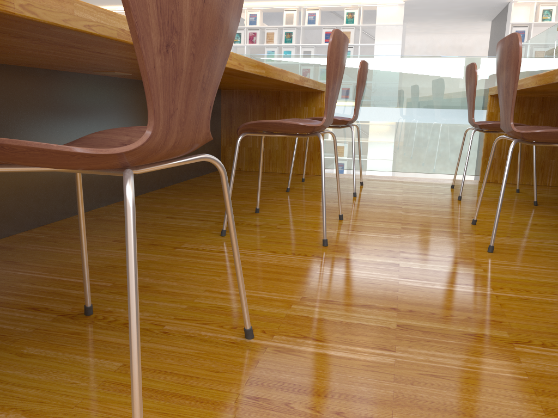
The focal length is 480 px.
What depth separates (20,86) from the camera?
1611 mm

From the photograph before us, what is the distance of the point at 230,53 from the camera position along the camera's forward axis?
1.45 meters

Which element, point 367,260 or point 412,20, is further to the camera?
point 412,20

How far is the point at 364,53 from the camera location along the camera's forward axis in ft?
35.6

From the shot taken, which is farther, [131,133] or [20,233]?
[20,233]

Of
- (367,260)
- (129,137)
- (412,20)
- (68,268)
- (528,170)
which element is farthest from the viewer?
(412,20)

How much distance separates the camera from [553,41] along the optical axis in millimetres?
4463

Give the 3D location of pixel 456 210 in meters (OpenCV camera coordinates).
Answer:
(0.82, 0.01, 2.23)

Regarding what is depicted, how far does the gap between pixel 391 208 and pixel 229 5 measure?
5.43 feet

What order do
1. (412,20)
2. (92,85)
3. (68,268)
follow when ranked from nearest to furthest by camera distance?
(68,268) → (92,85) → (412,20)

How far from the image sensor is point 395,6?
847 centimetres

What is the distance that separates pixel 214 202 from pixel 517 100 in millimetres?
2062

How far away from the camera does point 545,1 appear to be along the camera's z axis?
7.88 metres

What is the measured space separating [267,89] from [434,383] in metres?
2.54

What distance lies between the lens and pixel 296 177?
3182mm

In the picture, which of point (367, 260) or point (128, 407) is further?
point (367, 260)

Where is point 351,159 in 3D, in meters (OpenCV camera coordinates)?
(0.50, -0.34, 3.36)

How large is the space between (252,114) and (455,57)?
138 centimetres

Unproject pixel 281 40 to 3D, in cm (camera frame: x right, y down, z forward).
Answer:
(5, -329, 943)

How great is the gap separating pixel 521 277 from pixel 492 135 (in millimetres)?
2016

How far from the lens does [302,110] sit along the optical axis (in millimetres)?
3226

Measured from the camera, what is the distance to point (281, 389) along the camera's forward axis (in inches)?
30.6

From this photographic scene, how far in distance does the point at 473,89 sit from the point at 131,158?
7.35 feet
